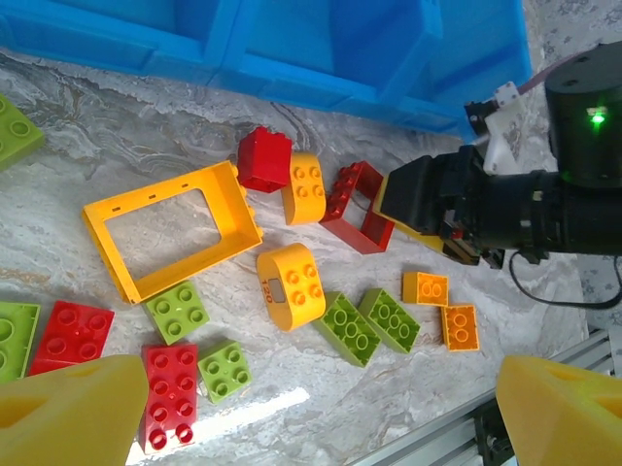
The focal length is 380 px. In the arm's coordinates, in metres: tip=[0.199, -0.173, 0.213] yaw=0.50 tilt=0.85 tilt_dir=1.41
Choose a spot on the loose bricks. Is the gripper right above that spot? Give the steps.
Loose bricks: at (292, 287)
Where the gripper would land: (149, 331)
Gap right in the image ~ 0.089 m
Gap up in the image ~ 0.031 m
Image right, in the arm's axes = (cos(yaw), sin(yaw)) = (cos(0.50), sin(0.50)) = (0.878, 0.479)
Image up, in the arm's axes = (-sin(yaw), cos(yaw)) = (-0.479, 0.878)
Move = gap right * image right + gap up * image up = 0.089 * (0.878, 0.479) + 0.031 * (-0.479, 0.878) = (0.063, 0.070) m
New position = tip + move = (0.199, -0.173) + (0.063, 0.070) = (0.262, -0.103) m
Length of the move = sqrt(0.063**2 + 0.070**2) = 0.094 m
Lined up (within 0.02 m)? 0.094 >= 0.02, so no
